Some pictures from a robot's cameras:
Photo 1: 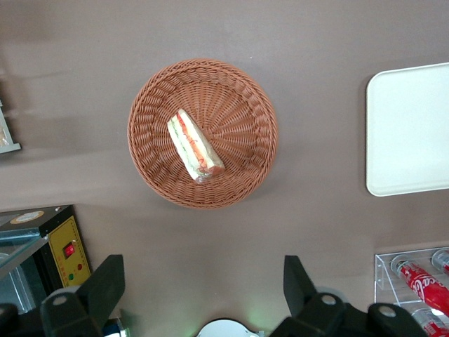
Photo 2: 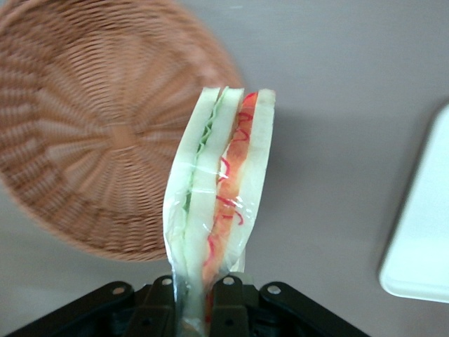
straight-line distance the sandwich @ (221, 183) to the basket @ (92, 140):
0.25 m
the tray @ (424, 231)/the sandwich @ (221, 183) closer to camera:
The sandwich
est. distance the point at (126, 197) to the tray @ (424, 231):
0.38 m
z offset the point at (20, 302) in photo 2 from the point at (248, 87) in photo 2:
0.14 m
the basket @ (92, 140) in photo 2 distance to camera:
0.32 m
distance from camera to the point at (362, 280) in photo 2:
0.38 m
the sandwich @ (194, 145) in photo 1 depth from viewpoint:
0.49 m
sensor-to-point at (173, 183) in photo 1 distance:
0.58 m
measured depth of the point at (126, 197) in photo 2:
0.34 m
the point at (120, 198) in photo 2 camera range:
0.34 m
